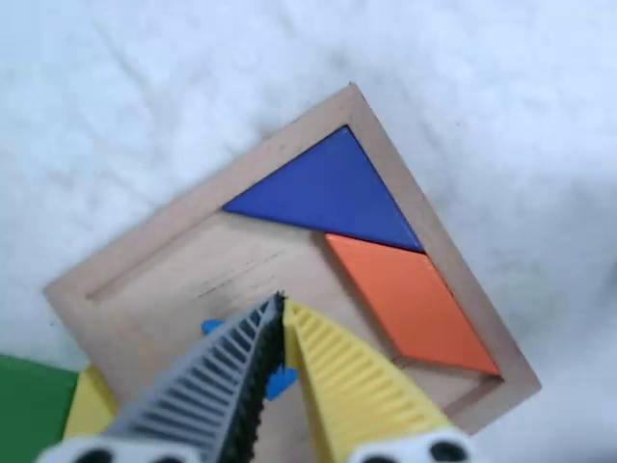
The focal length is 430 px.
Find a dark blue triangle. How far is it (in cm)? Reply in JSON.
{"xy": [322, 188], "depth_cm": 13.9}
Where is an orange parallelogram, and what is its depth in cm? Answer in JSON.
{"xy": [411, 305], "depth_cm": 14.3}
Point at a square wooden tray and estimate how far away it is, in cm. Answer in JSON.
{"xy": [174, 281], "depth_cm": 14.6}
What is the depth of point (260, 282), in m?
0.147
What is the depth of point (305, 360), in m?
0.102
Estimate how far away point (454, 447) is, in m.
0.076
